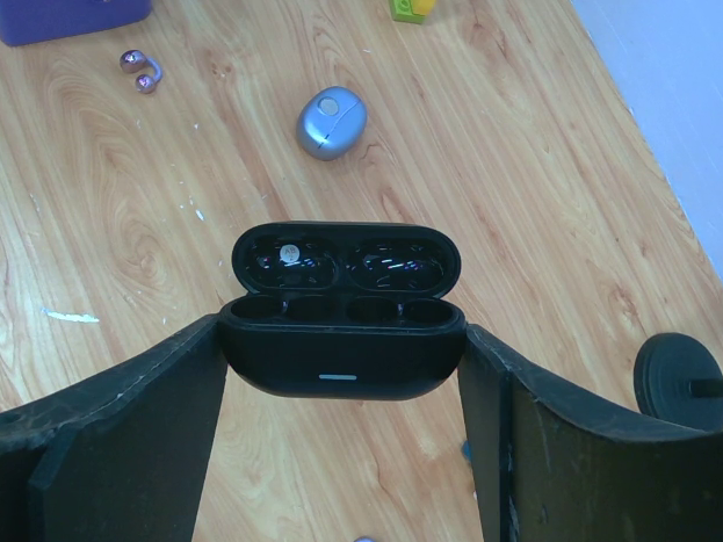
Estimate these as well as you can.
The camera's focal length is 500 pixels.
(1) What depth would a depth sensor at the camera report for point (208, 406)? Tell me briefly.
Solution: Point (208, 406) has a depth from the camera of 5.2 inches.
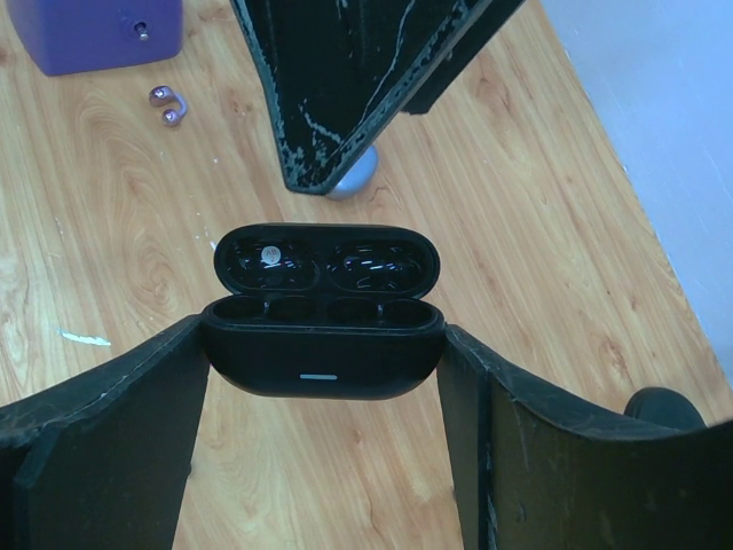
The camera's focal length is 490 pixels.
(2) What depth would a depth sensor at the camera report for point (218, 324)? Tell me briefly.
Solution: Point (218, 324) has a depth from the camera of 5.0 inches.
